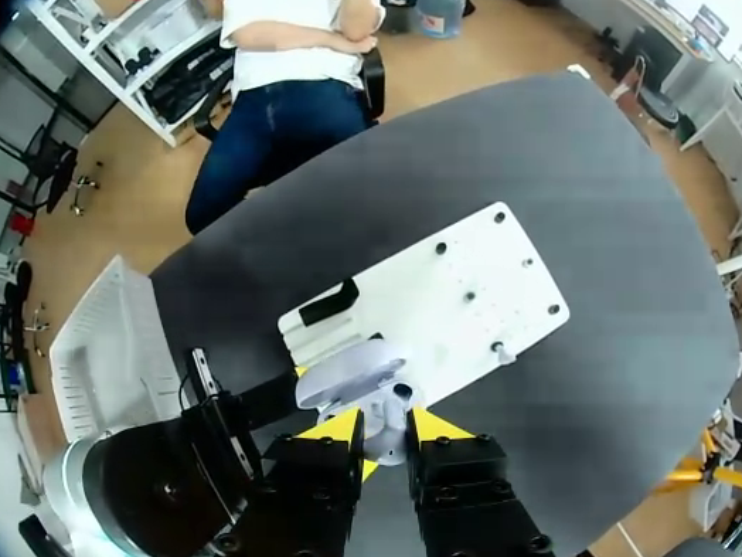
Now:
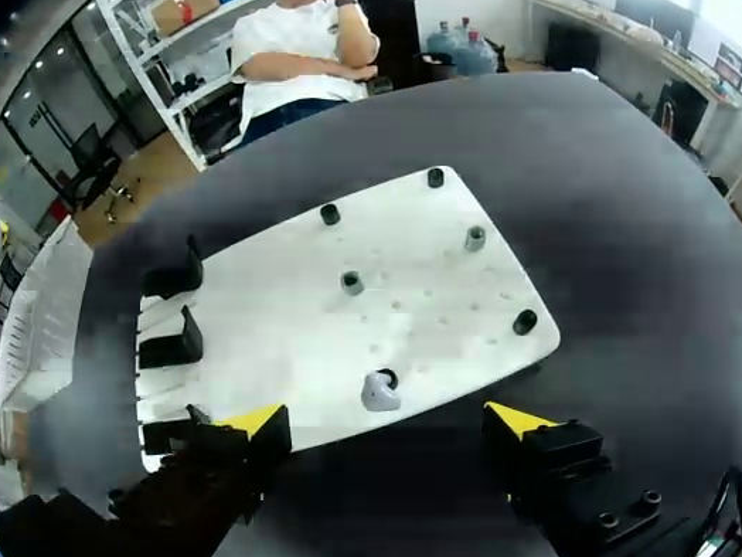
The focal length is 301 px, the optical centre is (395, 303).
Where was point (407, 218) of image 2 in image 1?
[488, 250]
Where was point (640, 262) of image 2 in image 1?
[612, 265]
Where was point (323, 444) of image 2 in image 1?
[468, 386]
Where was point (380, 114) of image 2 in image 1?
[435, 138]
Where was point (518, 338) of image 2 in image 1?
[551, 318]
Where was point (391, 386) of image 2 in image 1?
[501, 351]
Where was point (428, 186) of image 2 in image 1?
[495, 223]
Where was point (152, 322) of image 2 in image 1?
[305, 341]
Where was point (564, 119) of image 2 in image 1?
[569, 142]
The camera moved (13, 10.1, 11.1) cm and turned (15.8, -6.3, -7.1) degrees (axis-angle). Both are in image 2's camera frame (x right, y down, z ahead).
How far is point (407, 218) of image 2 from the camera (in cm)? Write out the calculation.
In image 1: (488, 250)
Lens distortion: small
With the camera's turn undone = (488, 250) rotated by (-15.8, 6.3, 7.1) degrees = (526, 348)
Shift in y = 348 − 218 = 130 px
Pixels from centre = 348 − 303 = 45 px
Depth = (focal length × move down − pixels from centre × move ahead) ÷ shift = (301 × 10.1 − 45 × 11.1) ÷ 130 = (3040.1 − 499.5) ÷ 130 = 2540.6 ÷ 130 = 19.5 cm
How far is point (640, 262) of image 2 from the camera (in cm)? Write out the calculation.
In image 1: (612, 265)
Lens distortion: too large to triangulate
Depth by eye ≈ 16.7 cm
